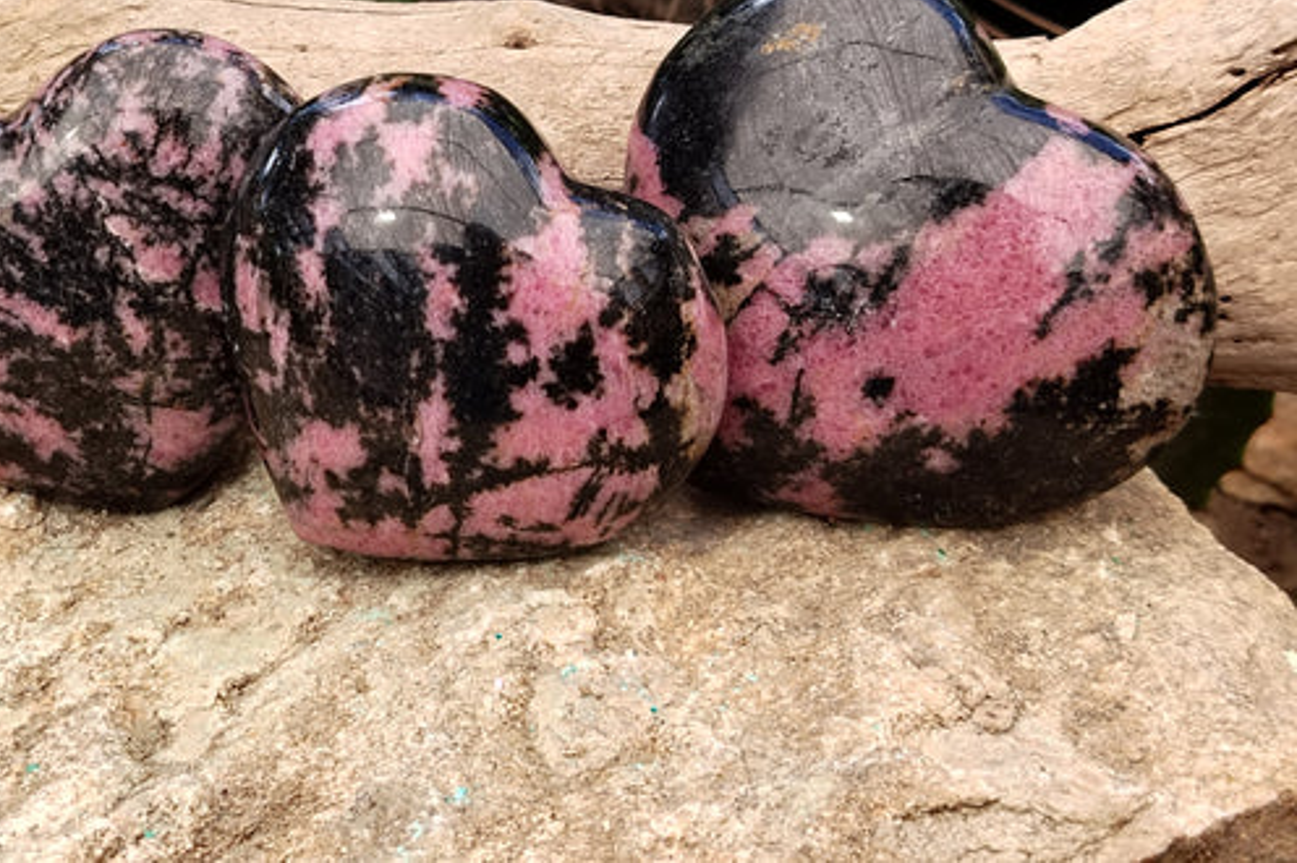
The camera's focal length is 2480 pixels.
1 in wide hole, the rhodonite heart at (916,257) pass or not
no
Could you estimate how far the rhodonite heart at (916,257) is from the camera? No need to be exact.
Roughly 0.32 m.
